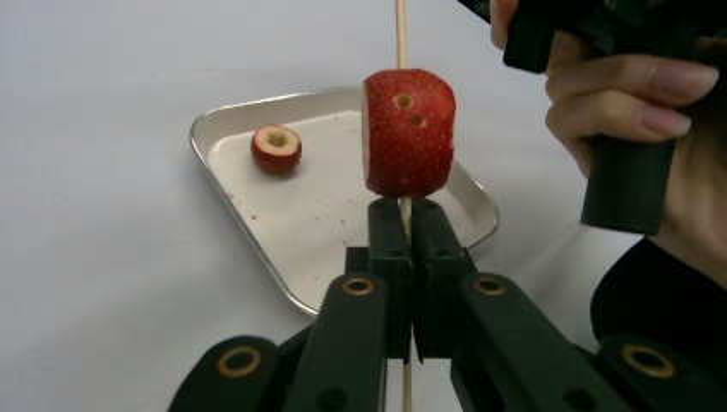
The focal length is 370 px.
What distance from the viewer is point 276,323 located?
6.59 inches

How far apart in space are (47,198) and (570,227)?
32.2cm

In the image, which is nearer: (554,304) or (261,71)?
(554,304)

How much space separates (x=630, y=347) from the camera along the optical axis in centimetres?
5.7

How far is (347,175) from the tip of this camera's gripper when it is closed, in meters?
0.130

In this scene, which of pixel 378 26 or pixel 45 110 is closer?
pixel 45 110

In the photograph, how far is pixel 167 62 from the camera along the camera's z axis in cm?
26.5

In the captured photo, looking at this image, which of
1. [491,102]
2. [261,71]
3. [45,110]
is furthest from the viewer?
[491,102]

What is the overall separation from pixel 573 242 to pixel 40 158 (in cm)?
32.8

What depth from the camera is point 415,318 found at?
0.082 meters

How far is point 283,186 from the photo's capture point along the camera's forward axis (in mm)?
218

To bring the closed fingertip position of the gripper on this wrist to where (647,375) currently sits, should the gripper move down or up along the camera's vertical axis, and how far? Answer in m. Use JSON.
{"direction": "down", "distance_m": 0.016}

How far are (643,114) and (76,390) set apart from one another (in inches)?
8.65

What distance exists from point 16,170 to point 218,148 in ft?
0.307

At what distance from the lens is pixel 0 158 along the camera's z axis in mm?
180

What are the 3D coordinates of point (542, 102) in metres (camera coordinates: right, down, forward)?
(0.200, -0.117, 0.415)

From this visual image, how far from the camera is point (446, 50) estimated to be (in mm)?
429

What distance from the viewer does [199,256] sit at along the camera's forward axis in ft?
0.581

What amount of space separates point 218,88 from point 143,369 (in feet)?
0.627

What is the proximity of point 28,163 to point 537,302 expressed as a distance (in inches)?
11.13

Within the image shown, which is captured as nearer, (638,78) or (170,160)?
(638,78)

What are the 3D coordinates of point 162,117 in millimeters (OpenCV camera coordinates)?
(-125, -55, 229)

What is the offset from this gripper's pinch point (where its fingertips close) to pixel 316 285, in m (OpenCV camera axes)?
(-0.033, 0.031, 0.069)

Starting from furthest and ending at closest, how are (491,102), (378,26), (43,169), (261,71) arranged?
(378,26) > (491,102) > (261,71) > (43,169)

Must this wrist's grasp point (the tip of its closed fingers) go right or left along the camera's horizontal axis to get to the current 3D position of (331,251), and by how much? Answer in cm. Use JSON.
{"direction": "left", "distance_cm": 2.7}

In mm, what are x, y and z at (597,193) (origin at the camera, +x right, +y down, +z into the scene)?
(86, -5, 137)

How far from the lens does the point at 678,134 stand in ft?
0.409
